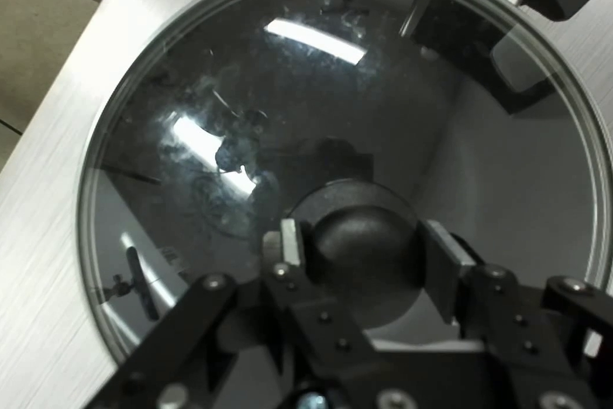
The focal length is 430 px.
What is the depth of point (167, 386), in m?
0.09
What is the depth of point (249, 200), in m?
0.21
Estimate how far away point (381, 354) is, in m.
0.09
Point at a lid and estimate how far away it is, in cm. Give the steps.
Position in the image: (396, 89)
Endpoints: (81, 188), (593, 109)
Apparent span = √((593 − 81)² + (188 − 109)²) = 518 px
True span ≈ 24.9 cm
Depth = focal length × true span / apparent span = 430 × 24.9 / 518 = 20.7 cm
